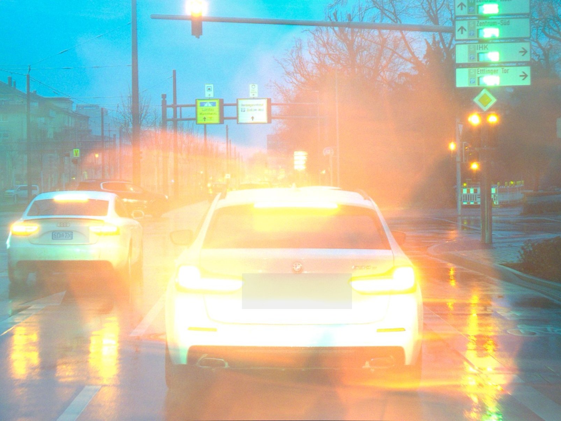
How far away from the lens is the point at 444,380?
24.9ft

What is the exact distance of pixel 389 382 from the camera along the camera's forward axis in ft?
24.7

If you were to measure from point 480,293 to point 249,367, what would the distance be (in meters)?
1.52

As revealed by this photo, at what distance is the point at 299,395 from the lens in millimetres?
7537

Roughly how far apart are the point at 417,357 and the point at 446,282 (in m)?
0.51

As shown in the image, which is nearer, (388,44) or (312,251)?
(312,251)

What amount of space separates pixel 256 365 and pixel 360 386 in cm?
67

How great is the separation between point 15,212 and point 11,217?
14 centimetres

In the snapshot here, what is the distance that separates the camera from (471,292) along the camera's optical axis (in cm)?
756

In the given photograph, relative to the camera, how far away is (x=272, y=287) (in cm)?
760

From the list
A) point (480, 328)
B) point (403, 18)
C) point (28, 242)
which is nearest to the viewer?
point (480, 328)

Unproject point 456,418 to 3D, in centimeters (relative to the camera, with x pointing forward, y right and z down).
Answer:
(753, 110, 129)

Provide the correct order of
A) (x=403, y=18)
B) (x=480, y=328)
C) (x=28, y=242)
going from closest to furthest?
(x=480, y=328)
(x=28, y=242)
(x=403, y=18)

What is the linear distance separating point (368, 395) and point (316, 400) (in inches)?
13.0

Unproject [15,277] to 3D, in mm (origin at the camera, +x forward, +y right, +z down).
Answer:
(17330, -3818, 957)

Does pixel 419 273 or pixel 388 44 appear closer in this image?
pixel 419 273

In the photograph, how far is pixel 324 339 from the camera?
298 inches

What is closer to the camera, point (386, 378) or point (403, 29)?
point (386, 378)

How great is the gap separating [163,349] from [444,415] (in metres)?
1.81

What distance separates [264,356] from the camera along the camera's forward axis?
7.53 metres

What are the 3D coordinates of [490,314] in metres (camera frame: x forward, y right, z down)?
(7.58, 1.33, 0.65)

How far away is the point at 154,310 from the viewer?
24.9 feet

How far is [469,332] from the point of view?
7.54 meters
